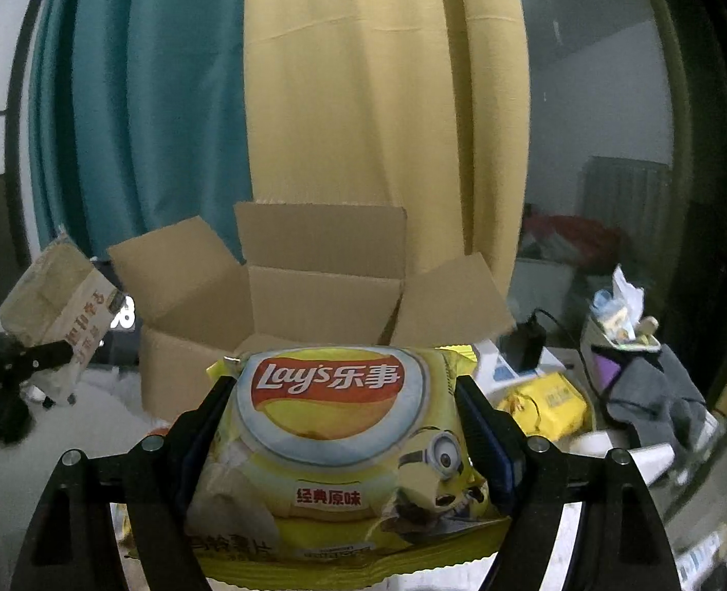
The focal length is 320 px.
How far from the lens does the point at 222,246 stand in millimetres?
480

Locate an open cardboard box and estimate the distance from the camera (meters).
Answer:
(298, 286), 0.493 meters

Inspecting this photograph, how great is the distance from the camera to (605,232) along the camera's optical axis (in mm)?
562

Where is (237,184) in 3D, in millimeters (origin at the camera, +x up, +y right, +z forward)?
(172, -194, 444)

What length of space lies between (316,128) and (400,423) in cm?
38.4

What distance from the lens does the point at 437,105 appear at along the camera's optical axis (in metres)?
0.347

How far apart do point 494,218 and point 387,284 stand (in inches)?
7.23

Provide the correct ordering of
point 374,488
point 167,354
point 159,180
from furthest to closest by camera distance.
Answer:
point 159,180
point 167,354
point 374,488

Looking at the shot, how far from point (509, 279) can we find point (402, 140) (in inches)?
8.80

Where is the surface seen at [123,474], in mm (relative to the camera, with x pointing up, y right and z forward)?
(-43, -56, 50)

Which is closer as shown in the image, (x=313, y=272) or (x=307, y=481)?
(x=307, y=481)

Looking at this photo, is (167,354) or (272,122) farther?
(272,122)

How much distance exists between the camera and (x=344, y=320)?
49.6 cm

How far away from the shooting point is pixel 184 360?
276mm

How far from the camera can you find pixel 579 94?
0.444 meters

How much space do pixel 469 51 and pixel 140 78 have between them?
1.471 feet

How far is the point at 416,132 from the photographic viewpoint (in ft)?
1.197

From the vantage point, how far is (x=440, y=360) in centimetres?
10.3
